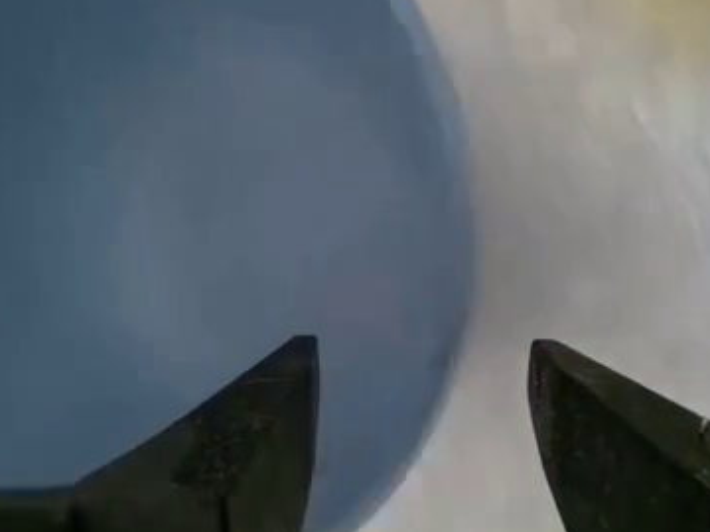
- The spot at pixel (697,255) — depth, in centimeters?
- 15.9 centimeters
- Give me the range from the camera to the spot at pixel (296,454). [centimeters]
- 8.7 centimeters
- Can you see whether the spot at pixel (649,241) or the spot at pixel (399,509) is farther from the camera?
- The spot at pixel (399,509)
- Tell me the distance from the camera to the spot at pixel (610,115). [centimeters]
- 16.4 centimeters
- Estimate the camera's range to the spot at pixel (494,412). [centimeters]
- 18.5 centimeters
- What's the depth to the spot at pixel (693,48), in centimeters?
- 15.5 centimeters
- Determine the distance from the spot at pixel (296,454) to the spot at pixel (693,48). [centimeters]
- 13.8 centimeters
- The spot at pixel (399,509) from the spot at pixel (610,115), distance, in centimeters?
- 13.2 centimeters
